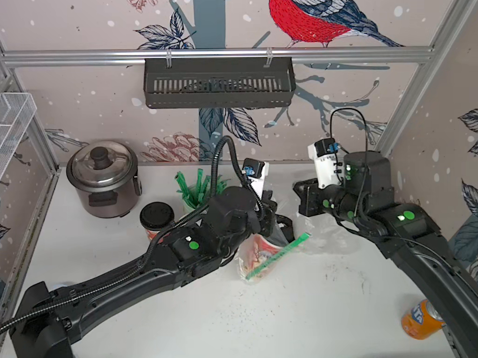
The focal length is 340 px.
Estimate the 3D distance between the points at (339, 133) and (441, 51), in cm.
36.6
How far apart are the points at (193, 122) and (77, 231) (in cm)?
52.6
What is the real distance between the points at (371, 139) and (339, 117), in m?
0.169
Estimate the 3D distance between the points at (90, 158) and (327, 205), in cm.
66.0
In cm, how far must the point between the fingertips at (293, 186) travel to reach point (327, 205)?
13.0
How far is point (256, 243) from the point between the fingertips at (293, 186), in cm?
15.5
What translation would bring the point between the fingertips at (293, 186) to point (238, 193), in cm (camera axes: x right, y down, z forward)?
-14.9, 1.4, -21.0
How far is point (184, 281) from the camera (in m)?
0.526
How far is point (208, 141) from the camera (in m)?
1.220
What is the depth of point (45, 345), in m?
0.403
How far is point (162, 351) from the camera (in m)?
0.846
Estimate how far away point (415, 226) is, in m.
0.497
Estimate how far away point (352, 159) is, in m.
0.558
